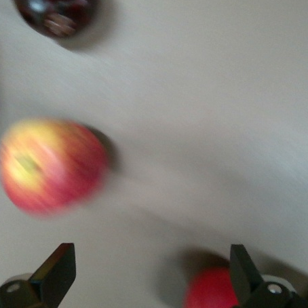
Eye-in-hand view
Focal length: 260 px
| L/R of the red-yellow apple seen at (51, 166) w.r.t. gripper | left |
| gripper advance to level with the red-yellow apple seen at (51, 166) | 2.3 cm |
